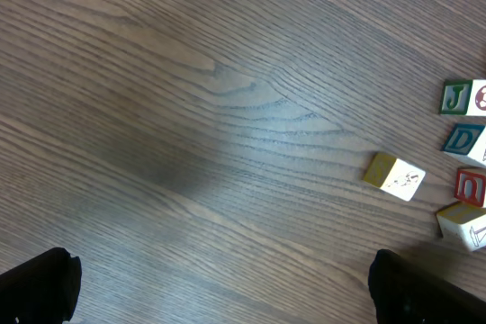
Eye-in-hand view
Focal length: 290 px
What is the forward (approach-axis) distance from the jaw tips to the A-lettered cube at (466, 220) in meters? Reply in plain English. Ignoring sideways offset, the A-lettered cube at (466, 220) is ahead of the fingertips along the approach axis by 0.145 m.
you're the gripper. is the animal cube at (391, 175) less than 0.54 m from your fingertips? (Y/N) Y
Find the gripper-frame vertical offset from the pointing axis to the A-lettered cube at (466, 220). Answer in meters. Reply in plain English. The up/down offset of the A-lettered cube at (466, 220) from the tool axis, in the tool frame, is 0.093 m down.
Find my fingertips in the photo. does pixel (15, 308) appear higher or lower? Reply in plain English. In the photo, pixel (15, 308) appears lower than the fingertips.
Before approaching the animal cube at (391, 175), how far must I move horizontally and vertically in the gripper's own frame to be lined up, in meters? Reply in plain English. The alignment correction needed for the animal cube at (391, 175) in the gripper frame is 0.154 m right and 0.048 m down.
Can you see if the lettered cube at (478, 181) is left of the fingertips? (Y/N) N
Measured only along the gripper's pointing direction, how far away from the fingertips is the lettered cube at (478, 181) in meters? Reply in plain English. Along where the gripper points, the separation between its tips and the lettered cube at (478, 181) is 0.160 m.
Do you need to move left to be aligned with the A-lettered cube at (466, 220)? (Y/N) N
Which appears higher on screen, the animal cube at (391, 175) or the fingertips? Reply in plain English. In the image, the animal cube at (391, 175) appears higher than the fingertips.
